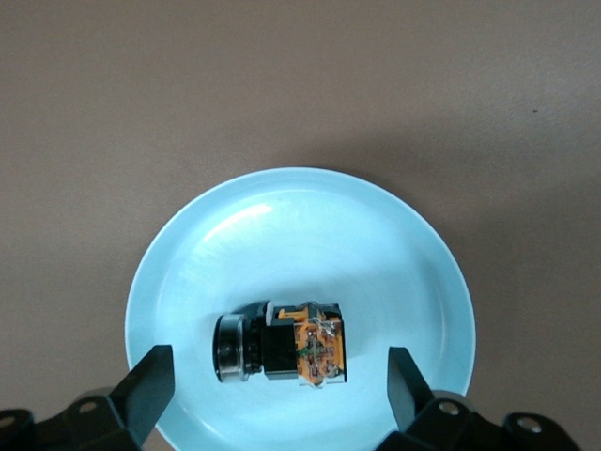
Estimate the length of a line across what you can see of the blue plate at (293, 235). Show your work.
Physical size ~ 17.9 cm
Edges: (127, 309), (471, 309)
Size in pixels = 471 - 127 = 344 px
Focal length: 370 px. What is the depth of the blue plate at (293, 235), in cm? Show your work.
Depth = focal length * physical size / size in pixels = 370 * 17.9 / 344 = 19.3 cm
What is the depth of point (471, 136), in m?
0.19
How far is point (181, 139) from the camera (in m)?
0.20
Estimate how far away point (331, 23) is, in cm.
18.9
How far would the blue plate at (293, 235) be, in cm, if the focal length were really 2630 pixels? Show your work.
Depth = focal length * physical size / size in pixels = 2630 * 17.9 / 344 = 136.9 cm
